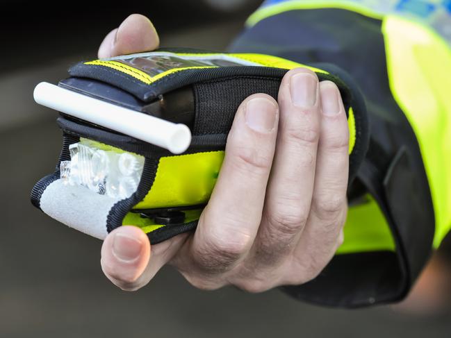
Tell which is farther away: the point at <310, 176> or the point at <169, 132>.
the point at <310, 176>

Given 100 cm, is the clear plastic packaging nearer the camera than that?
yes

Relative to the point at <249, 207>, how far back does the point at <380, 150> sit, in centimetres?
approximately 11.0 cm

Find the depth of the white mouthpiece tube. Answer in centimetres.
approximately 46.3 cm

Between the white mouthpiece tube at <115, 118> and the clear plastic packaging at <102, 170>, how far is it, in centimetres?
approximately 5.0 cm

